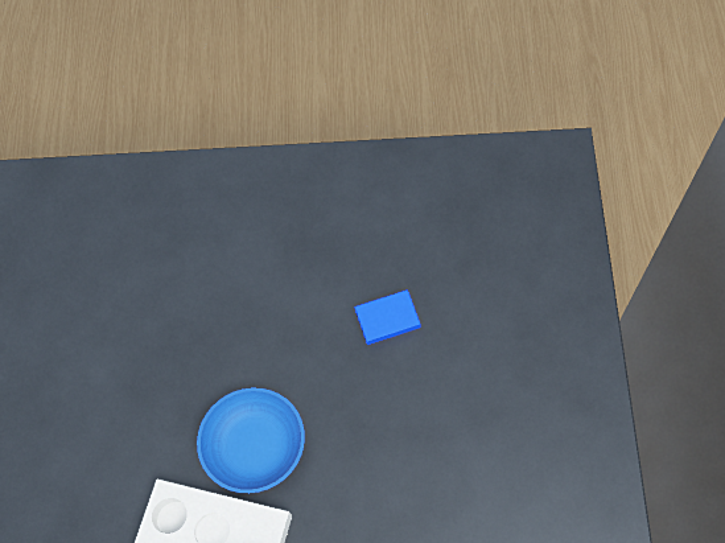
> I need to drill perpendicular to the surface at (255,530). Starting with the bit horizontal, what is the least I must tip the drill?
~90°.
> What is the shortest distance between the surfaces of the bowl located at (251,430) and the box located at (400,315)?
~8.9 cm.
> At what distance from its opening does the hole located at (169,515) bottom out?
~1.8 cm.
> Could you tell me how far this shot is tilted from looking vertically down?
~25°.
